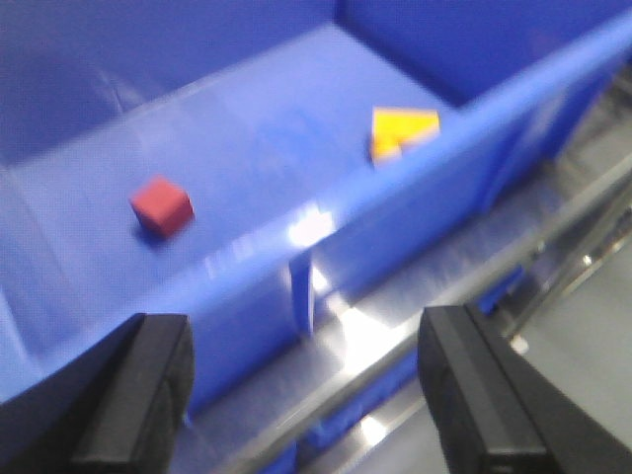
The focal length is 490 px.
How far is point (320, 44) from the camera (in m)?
0.590
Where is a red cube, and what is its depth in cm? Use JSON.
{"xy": [161, 206], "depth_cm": 40.7}
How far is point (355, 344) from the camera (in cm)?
36.3
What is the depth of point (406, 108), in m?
0.521
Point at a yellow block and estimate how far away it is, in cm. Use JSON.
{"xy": [401, 130], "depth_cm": 45.9}
